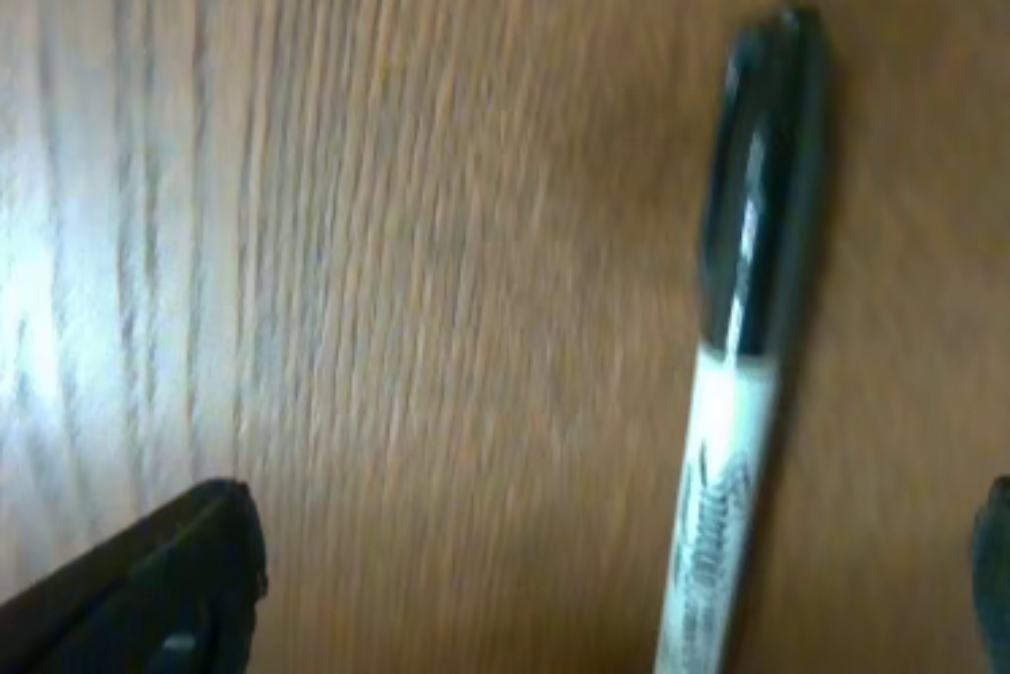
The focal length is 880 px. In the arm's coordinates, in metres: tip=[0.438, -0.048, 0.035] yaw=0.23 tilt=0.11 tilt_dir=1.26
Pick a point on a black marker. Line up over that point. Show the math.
Black marker: at (767, 169)
Going straight down, the gripper lands at: (605, 316)
Gap right in the picture ≈ 0.023 m
Gap up in the picture ≈ 0.027 m
Picture right, in the arm's axes = (cos(yaw), sin(yaw)) = (cos(0.23), sin(0.23)) = (0.974, 0.228)
Picture up, in the arm's axes = (-sin(yaw), cos(yaw)) = (-0.228, 0.974)
Move = gap right * picture right + gap up * picture up = 0.023 * (0.974, 0.228) + 0.027 * (-0.228, 0.974) = (0.016, 0.032) m
Goal = tip + move = (0.438, -0.048) + (0.016, 0.032) = (0.454, -0.016) m
Length of the move = sqrt(0.016^2 + 0.032^2) = 0.036 m
Lined up to begin with (within 0.02 m)? 0.036 >= 0.02, so no
